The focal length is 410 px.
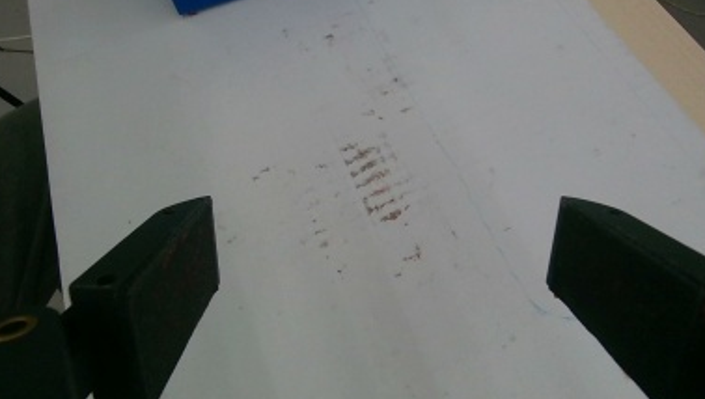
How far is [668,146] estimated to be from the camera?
33.1 centimetres

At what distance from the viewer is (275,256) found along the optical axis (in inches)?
11.54

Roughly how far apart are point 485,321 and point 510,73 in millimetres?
214

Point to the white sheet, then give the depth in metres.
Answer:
(373, 185), 0.314 metres

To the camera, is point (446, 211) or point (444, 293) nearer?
point (444, 293)

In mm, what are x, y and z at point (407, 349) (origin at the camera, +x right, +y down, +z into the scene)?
(36, 99, 271)

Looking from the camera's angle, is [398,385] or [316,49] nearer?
[398,385]

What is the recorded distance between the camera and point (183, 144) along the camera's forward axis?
0.327m

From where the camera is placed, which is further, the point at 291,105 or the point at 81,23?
the point at 81,23

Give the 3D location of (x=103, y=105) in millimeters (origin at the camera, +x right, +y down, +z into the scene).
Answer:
(-214, -81, 341)

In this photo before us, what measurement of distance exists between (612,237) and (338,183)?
0.245m

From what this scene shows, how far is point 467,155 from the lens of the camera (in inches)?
12.80

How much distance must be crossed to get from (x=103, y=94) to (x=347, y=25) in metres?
0.226

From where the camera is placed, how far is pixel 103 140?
328 mm

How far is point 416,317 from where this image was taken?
278mm

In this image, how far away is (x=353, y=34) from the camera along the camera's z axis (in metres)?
0.371

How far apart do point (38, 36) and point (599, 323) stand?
0.483 m

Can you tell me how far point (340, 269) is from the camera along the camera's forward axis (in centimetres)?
29.0
